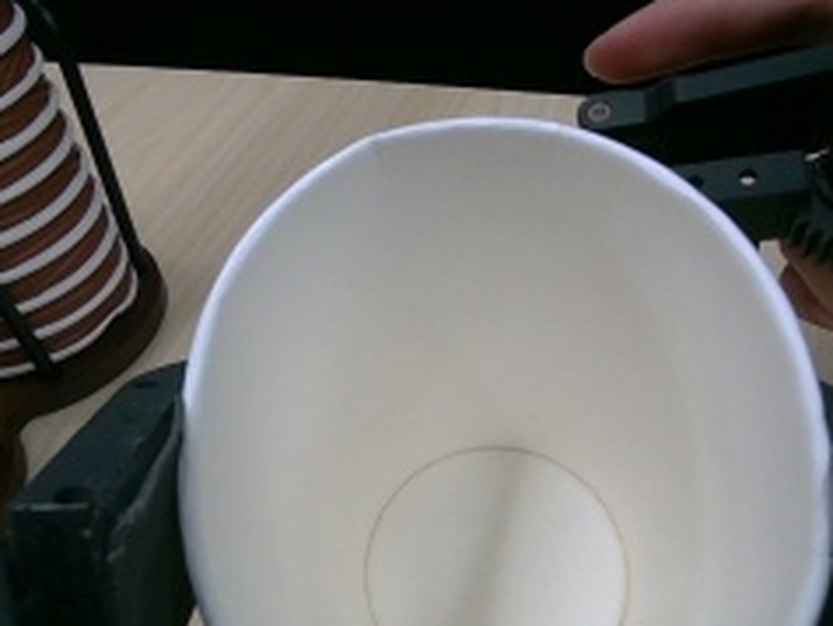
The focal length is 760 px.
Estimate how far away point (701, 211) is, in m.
0.077
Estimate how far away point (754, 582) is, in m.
0.077
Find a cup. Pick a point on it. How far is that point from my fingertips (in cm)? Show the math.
Where the fingertips would meet: at (470, 404), depth ≈ 11.4 cm
Cup: at (505, 459), depth ≈ 12.8 cm
Ahead = object depth - fingertip depth = 12.8 - 11.4 = 1.4 cm
Right of the fingertips ≈ 0.7 cm
Down from the fingertips ≈ 1.0 cm
Distance = √(ahead² + right² + down²) = √(1.4² + 0.7² + 1.0²) = 1.9 cm
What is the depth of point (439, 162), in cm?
8.2
